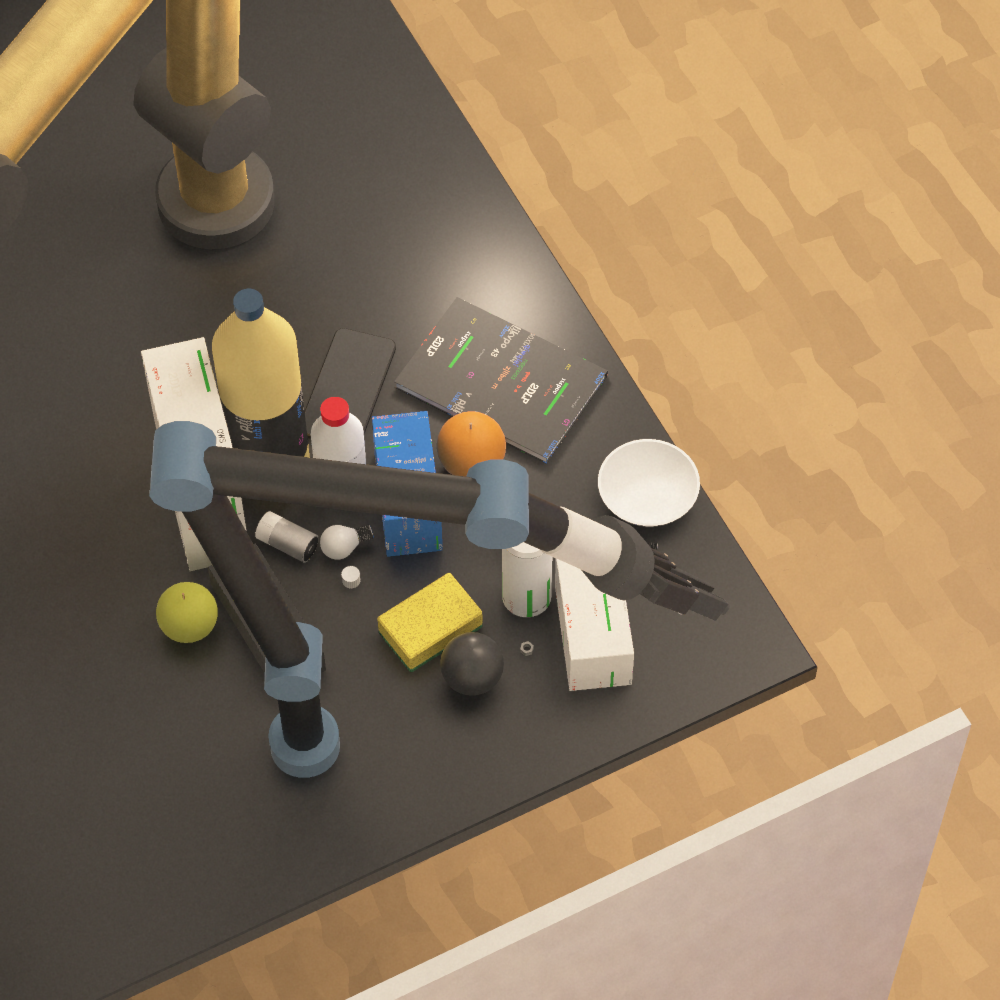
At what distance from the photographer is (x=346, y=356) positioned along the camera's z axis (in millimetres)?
3211

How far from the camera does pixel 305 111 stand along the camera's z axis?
3407 mm

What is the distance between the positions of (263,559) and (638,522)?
407 mm

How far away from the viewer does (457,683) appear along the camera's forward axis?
295.4 centimetres

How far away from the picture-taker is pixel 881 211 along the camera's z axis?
4321 millimetres

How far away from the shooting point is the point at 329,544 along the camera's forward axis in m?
3.055

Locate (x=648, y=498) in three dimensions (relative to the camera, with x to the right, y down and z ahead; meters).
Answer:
(0.163, -0.002, 3.116)

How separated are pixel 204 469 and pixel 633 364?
177.6 cm

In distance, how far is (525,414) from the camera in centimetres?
316.4

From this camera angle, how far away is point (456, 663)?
2.948 m

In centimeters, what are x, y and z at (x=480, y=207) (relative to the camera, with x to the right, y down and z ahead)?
(-2.3, -34.4, 333.0)

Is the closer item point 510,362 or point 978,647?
point 510,362

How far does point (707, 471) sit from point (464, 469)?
104.5 cm

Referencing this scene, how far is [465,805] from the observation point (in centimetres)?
292.8

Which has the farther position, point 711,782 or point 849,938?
point 711,782

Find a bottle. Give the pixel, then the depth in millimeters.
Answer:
[260,379], 2927 millimeters

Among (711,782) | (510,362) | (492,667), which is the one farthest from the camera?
(711,782)

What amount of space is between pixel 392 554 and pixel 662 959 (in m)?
0.555

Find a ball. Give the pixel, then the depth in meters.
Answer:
[472, 663], 2.943 meters
